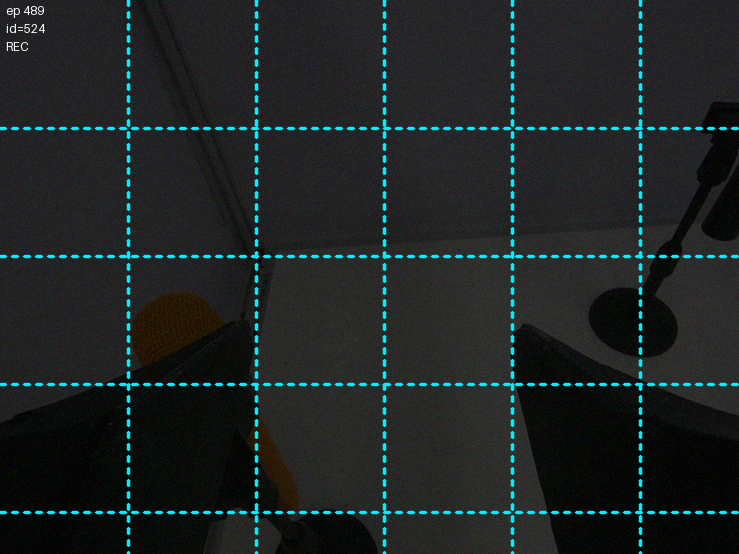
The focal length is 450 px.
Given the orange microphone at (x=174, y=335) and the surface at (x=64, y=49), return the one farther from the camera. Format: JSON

{"value": "surface at (x=64, y=49)"}

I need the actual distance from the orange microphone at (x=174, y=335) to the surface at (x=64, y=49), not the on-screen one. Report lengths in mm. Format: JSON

{"value_mm": 352}

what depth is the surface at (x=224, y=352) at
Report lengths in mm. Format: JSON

{"value_mm": 126}

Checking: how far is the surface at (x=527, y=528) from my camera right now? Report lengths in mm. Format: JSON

{"value_mm": 468}

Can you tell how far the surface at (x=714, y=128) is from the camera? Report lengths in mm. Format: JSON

{"value_mm": 396}

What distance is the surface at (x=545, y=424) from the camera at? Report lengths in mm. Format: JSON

{"value_mm": 118}

